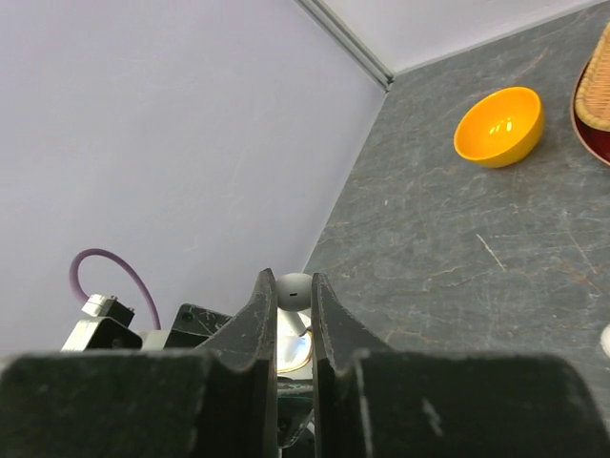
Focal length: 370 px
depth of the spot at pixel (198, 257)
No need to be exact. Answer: Approximately 733 mm
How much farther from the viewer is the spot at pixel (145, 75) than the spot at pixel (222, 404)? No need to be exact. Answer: Approximately 618 mm
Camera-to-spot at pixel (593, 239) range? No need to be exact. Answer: Approximately 383 mm
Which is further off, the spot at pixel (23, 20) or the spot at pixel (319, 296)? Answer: The spot at pixel (23, 20)
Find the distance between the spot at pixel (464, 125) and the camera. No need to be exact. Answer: Approximately 525 mm
